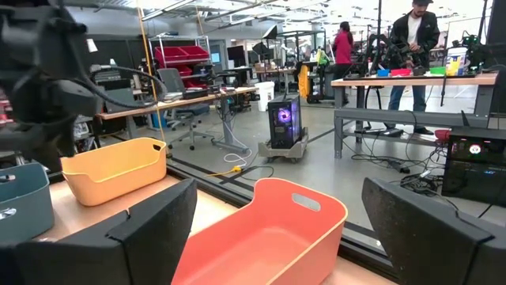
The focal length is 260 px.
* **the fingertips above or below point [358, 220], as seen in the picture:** above
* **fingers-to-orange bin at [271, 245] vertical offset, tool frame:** 7.8 inches down
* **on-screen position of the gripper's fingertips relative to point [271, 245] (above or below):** above
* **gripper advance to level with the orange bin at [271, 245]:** 7.2 inches
